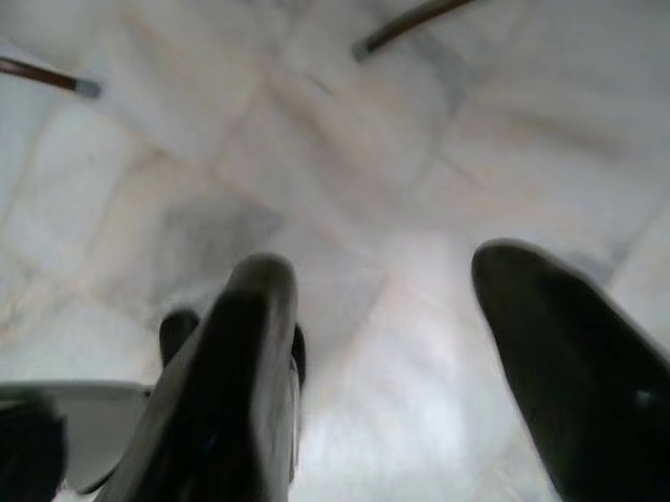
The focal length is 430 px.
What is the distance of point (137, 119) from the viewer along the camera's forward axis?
0.666 m

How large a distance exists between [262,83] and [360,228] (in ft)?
0.913

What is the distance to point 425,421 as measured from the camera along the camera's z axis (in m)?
0.628

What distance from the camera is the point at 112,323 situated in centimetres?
64.6

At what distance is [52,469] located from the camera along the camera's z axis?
0.281 m

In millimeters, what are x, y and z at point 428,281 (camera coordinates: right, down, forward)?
(141, 52, 639)

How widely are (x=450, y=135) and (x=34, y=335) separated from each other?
28.09 inches

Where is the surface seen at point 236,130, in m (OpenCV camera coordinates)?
(-0.156, -0.184, 0.660)

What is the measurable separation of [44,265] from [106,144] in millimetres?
211

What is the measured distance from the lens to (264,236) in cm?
64.8

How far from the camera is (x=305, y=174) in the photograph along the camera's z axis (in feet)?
2.141

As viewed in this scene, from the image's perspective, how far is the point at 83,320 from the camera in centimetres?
64.7

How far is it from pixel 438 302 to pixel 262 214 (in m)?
0.300

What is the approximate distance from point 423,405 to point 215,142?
0.514 meters

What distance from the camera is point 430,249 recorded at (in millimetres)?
641

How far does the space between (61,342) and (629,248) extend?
2.879ft

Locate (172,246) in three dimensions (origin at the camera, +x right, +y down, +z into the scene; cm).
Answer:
(-25.2, -0.2, 65.1)

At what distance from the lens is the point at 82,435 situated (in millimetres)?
303
